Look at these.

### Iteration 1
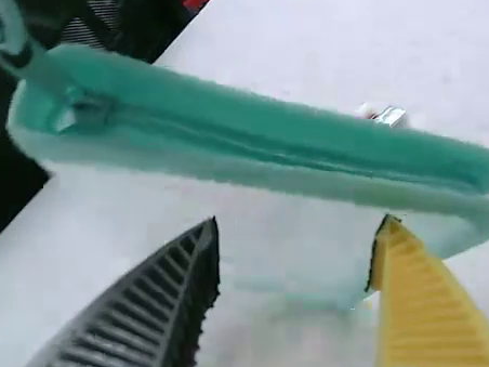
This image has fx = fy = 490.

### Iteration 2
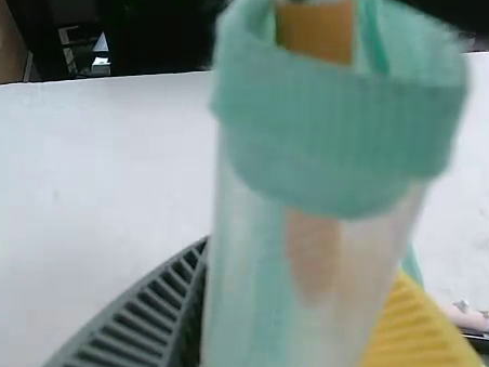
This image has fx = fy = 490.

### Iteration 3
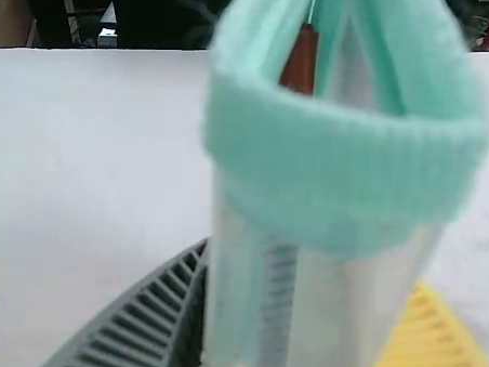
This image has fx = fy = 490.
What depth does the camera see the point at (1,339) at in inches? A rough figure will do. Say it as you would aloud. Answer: Ten inches.
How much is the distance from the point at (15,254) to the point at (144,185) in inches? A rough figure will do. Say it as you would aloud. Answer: Four inches.
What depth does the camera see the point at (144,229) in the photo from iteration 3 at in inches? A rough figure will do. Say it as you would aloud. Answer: Thirteen inches.
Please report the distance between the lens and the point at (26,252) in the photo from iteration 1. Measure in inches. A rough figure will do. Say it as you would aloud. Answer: Twenty-one inches.
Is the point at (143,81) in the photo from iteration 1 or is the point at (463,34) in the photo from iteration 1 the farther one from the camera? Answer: The point at (463,34) in the photo from iteration 1.
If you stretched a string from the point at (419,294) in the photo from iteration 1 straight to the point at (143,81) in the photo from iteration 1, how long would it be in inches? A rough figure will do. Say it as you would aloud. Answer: Three inches.
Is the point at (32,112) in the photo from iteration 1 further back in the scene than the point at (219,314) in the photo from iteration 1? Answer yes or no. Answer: No.
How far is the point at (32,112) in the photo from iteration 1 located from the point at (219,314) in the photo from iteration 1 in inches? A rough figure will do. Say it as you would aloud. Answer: Ten inches.
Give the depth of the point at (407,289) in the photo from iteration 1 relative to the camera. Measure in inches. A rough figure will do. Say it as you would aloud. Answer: Four inches.
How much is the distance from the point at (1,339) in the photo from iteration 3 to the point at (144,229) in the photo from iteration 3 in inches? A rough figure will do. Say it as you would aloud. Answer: Four inches.
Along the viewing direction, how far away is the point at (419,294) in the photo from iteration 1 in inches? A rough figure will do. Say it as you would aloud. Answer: Four inches.
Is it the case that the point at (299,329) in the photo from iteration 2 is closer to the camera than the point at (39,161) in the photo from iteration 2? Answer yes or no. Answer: Yes.
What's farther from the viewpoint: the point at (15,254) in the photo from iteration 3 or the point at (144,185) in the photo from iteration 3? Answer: The point at (144,185) in the photo from iteration 3.
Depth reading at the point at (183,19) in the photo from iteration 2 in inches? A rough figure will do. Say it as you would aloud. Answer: Twenty-three inches.
